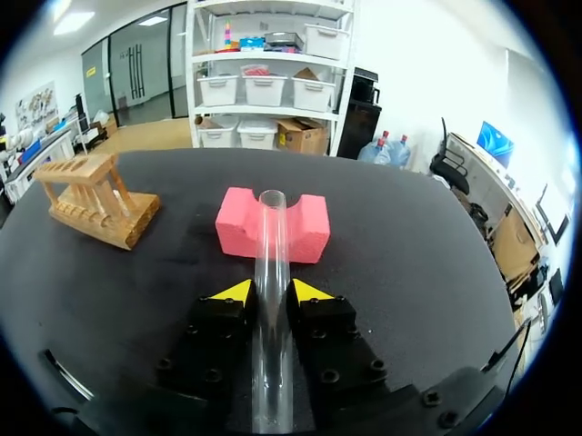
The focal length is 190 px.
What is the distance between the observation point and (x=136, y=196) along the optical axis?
17.6cm

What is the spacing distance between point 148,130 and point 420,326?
3.57 meters

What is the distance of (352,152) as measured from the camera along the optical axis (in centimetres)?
159.7

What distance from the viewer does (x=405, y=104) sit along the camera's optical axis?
56.15 inches

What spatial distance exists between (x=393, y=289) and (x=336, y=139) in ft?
4.71

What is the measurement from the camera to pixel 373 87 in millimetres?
1288

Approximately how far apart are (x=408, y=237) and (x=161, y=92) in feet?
12.65

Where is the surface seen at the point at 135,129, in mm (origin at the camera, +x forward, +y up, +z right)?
(2535, 1502, -2619)

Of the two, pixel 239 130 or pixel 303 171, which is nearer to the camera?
pixel 303 171

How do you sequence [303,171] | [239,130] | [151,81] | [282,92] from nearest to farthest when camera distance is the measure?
[303,171], [282,92], [239,130], [151,81]

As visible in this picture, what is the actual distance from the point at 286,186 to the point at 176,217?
13.2 centimetres

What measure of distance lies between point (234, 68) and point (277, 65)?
15.84 inches

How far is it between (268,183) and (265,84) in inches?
46.57

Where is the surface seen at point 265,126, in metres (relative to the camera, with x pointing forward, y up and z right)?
(1.391, 0.661, -0.108)

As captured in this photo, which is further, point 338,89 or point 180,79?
point 180,79

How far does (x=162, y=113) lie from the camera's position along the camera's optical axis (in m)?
2.73

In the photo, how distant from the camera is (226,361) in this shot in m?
0.05

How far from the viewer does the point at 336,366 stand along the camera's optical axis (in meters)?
0.05

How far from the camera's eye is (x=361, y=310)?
0.415ft

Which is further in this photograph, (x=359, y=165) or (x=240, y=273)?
(x=359, y=165)

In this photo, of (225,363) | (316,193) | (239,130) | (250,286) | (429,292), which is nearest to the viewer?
(225,363)

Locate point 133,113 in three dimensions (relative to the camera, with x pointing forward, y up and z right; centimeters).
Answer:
(258.9, 194.4, -286.2)

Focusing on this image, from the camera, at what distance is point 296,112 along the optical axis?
1.22m
